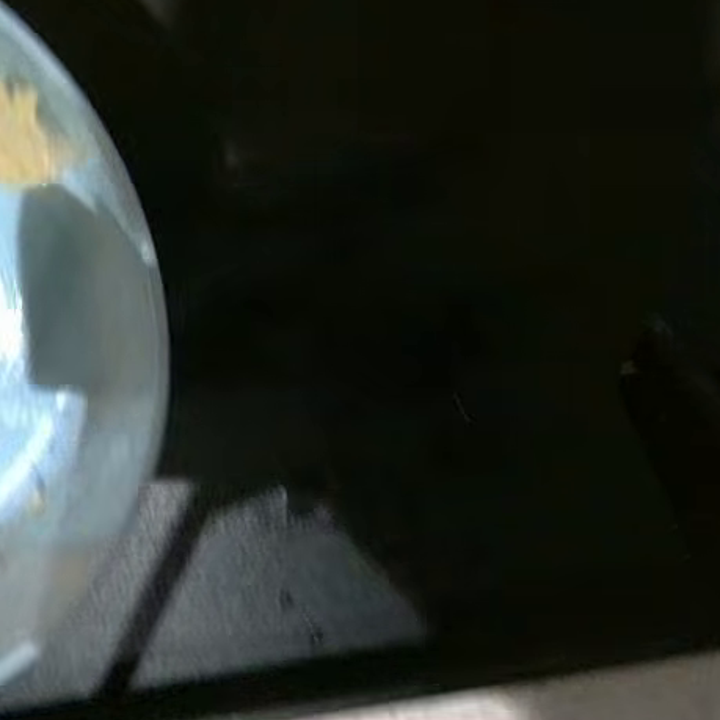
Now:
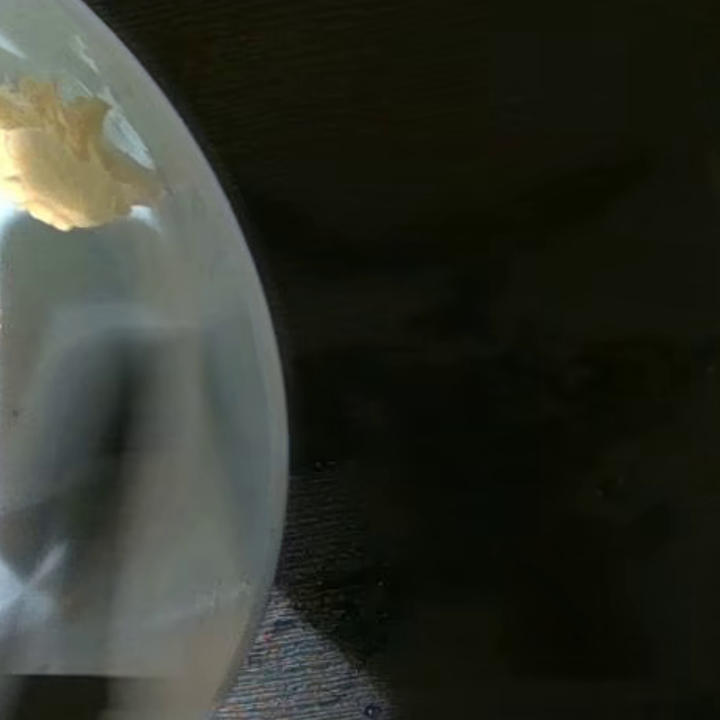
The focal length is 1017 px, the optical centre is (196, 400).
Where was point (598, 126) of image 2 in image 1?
[443, 116]
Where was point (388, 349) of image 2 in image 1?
[287, 298]
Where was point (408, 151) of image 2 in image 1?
[295, 139]
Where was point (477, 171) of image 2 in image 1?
[350, 154]
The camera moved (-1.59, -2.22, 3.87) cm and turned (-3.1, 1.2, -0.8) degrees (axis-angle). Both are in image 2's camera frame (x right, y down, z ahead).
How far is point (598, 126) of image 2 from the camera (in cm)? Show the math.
In image 1: (443, 116)
Lens distortion: small
Without the rotation = (443, 116) rotated by (3.1, -1.2, 0.8) degrees = (429, 61)
Parallax in x = 429 − 598 = -169 px
Pixels from centre = 429 − 196 = 233 px
Depth = (focal length × move right − pixels from centre × move ahead) ÷ parallax = (1017 × (-1.59) − 233 × 3.87) ÷ (-169) = (-1617.03 − 901.71) ÷ (-169) = -2518.74 ÷ (-169) = 14.9 cm
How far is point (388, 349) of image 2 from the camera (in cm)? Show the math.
In image 1: (287, 298)
Lens distortion: small
Without the rotation = (287, 298) rotated by (3.1, -1.2, 0.8) degrees = (268, 243)
Parallax in x = 268 − 388 = -120 px
Pixels from centre = 268 − 196 = 72 px
Depth = (focal length × move right − pixels from centre × move ahead) ÷ parallax = (1017 × (-1.59) − 72 × 3.87) ÷ (-120) = (-1617.03 − 278.64) ÷ (-120) = -1895.67 ÷ (-120) = 15.8 cm
